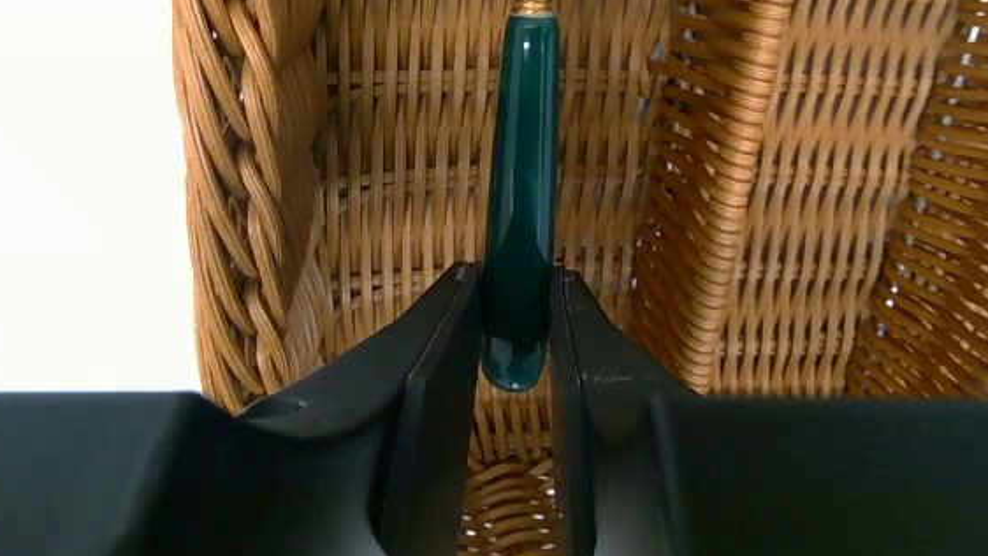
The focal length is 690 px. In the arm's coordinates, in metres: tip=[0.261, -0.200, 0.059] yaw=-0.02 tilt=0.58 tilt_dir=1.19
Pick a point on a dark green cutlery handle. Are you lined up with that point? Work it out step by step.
Dark green cutlery handle: pixel (524, 175)
Spot straight below the gripper: (509, 280)
Error right in the image ≈ 0.001 m
Error up in the image ≈ 0.026 m
Image right, in the arm's axes = (cos(yaw), sin(yaw)) = (cos(-0.02), sin(-0.02)) = (1.000, -0.020)
Image up, in the arm's axes = (-sin(yaw), cos(yaw)) = (0.020, 1.000)
Move = error right × image right + error up × image up = 0.001 × (1.000, -0.020) + 0.026 × (0.020, 1.000) = (0.002, 0.026) m
New position = tip + move = (0.261, -0.200) + (0.002, 0.026) = (0.263, -0.174) m
Length of the move = √(0.002² + 0.026²) = 0.026 m
Lined up (within 0.02 m)? 0.026 ≥ 0.02, so no
